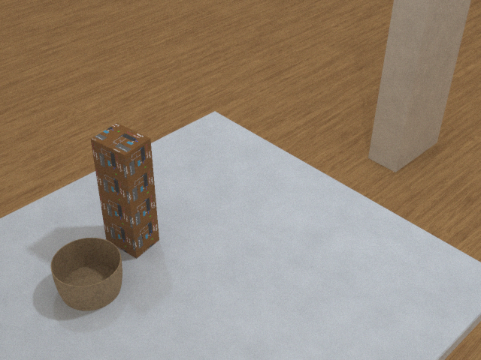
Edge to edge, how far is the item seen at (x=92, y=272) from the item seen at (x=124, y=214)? 40 mm
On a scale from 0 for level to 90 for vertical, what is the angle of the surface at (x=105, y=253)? 86°
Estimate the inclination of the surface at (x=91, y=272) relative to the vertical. 90°
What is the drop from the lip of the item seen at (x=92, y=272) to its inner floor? 59 mm
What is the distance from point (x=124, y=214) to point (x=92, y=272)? 116 mm
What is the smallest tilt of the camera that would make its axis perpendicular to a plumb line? 38°
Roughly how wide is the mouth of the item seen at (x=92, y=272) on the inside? 108 mm
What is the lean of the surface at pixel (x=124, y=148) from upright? 89°
